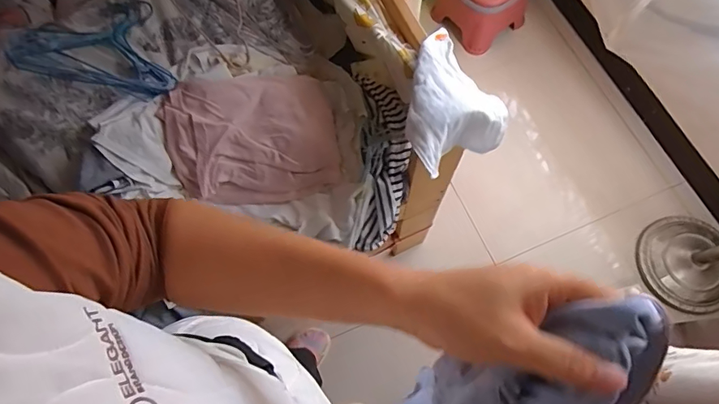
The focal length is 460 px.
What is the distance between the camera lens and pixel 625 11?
1.258 meters

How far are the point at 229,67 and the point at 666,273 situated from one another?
1.283 metres

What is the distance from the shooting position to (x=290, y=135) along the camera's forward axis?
0.820 metres

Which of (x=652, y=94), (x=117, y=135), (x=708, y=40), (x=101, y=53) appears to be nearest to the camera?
(x=117, y=135)

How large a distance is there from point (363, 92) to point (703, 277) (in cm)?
111.3

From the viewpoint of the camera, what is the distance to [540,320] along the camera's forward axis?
0.248 metres

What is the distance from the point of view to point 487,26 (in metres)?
1.507

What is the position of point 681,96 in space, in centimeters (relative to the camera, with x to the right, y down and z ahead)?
(92.1, -30.3, 130.9)

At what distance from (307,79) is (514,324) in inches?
28.64

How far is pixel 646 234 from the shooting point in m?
1.360

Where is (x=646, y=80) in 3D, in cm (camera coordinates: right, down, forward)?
(85.3, -36.1, 136.0)

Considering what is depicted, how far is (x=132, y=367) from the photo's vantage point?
219 mm

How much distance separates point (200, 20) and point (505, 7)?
101.6 cm

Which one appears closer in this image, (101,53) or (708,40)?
(101,53)

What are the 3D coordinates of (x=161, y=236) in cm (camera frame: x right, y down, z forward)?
(-13.7, 2.4, 31.6)

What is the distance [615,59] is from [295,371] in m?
1.386

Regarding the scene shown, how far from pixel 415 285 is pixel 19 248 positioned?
0.688 feet

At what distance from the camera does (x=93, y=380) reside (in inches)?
7.86

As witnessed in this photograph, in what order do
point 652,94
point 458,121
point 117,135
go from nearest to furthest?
1. point 458,121
2. point 117,135
3. point 652,94

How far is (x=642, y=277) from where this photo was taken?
1.322 m

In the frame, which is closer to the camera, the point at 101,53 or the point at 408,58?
the point at 408,58

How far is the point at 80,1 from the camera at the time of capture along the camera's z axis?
1.019 m

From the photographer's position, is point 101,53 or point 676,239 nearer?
point 101,53
